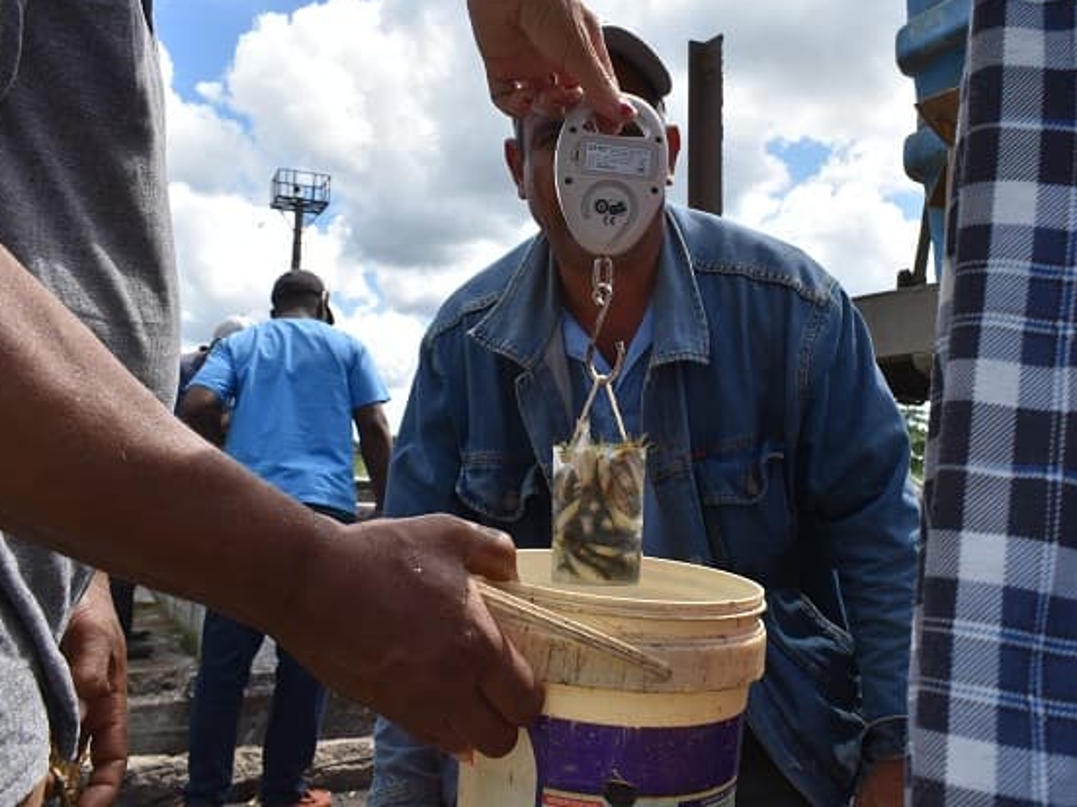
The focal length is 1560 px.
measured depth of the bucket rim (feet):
5.0
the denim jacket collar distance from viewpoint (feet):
7.2
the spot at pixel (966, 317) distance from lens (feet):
4.1
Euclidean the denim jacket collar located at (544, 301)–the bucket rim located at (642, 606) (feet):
2.5
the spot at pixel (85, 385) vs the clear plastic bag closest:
spot at pixel (85, 385)
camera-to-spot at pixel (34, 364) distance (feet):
4.1
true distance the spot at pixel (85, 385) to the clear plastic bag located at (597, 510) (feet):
2.0
